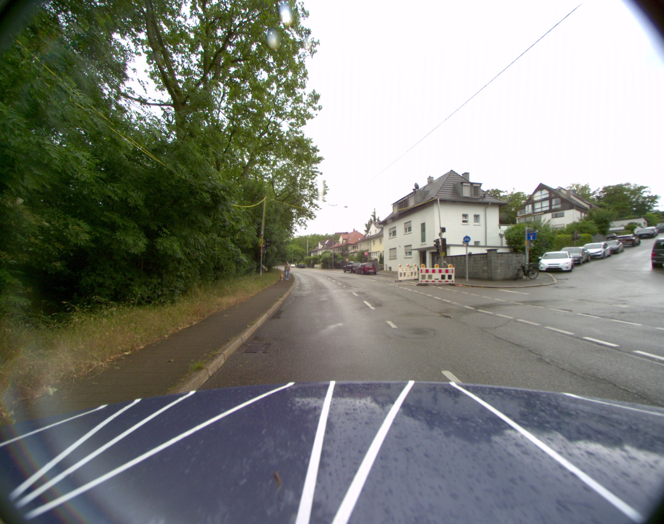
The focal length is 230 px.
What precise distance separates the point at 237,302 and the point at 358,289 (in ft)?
24.3

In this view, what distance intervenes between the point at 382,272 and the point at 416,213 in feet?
30.2

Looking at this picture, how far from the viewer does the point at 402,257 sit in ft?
99.8

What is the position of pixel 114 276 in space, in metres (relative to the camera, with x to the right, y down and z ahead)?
(-5.53, 0.30, 5.88)

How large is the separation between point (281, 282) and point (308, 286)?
129 inches

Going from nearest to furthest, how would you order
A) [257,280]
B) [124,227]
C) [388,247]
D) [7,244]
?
1. [7,244]
2. [124,227]
3. [257,280]
4. [388,247]

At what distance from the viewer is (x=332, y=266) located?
55.5 metres

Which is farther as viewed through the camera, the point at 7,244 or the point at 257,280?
the point at 257,280

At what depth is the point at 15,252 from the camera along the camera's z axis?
3.73m

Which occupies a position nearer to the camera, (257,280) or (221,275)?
(221,275)

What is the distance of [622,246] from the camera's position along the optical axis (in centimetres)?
2735

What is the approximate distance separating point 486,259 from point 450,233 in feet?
33.6

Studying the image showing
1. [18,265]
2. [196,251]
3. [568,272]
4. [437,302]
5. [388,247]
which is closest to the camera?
[18,265]

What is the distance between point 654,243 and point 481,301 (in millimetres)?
17420

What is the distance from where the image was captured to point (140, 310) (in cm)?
672

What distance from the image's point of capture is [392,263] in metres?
33.4

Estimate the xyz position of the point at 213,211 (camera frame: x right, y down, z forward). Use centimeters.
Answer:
(-309, -137, 598)

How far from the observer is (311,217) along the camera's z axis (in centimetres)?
2936

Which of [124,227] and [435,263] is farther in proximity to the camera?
[435,263]

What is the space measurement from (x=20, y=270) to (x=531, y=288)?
56.1 feet

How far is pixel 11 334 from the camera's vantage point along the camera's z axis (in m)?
3.43

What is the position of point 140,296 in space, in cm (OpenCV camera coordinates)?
(-477, 78, 578)

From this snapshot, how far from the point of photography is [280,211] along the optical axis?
18423 mm
